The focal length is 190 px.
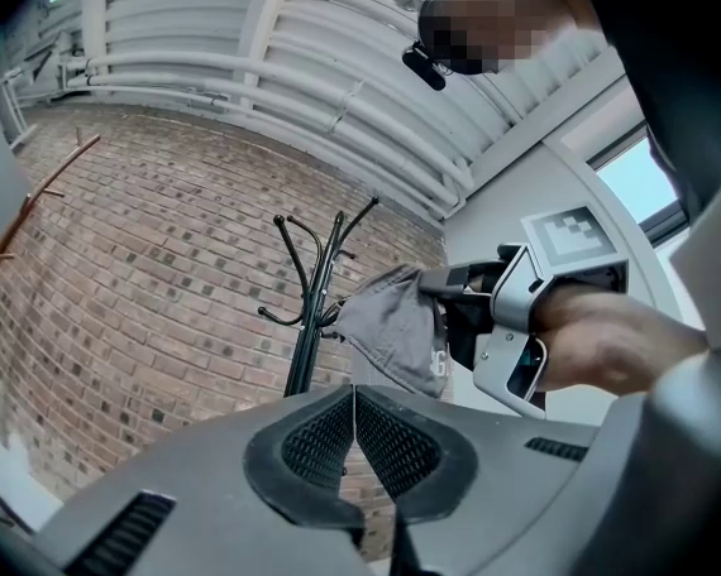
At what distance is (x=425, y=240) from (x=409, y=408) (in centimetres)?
145.1

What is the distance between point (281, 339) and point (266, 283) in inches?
8.82

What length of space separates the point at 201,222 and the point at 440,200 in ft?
4.878

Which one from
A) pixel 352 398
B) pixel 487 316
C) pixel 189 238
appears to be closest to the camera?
pixel 352 398

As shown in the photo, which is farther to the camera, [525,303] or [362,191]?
[362,191]

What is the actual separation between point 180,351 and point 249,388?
0.862ft

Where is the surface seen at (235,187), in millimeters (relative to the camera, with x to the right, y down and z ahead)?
(-602, -498, 770)

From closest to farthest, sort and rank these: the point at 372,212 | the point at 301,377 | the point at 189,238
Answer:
the point at 301,377
the point at 189,238
the point at 372,212

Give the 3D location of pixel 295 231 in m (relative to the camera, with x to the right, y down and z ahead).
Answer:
(-0.303, -0.266, 0.848)

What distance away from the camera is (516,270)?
0.118 metres

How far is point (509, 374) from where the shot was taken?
10.4 cm

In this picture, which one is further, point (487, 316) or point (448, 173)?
point (448, 173)

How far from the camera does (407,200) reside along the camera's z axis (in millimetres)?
1432

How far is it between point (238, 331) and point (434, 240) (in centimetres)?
144.5

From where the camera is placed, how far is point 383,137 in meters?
1.226

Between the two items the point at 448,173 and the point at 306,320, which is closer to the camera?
the point at 306,320

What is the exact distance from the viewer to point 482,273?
16.1 cm

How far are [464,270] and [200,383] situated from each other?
2.428ft

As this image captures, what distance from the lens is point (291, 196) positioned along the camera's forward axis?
3.010 ft

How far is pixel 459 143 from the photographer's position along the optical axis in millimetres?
1217

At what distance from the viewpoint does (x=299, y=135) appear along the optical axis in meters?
1.042

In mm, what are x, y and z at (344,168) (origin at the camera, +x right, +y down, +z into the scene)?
(-106, -851, 1232)

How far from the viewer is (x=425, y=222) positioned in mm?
1507
